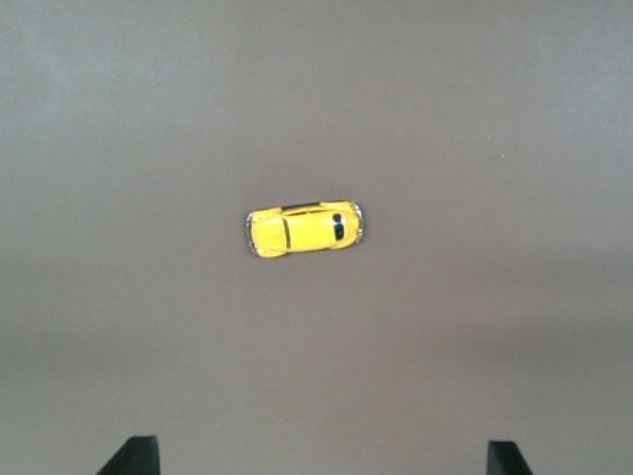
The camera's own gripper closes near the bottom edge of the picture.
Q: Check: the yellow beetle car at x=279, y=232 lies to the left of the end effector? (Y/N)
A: Y
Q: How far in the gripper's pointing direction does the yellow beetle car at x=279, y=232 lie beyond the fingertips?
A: Close to 37.3 centimeters.
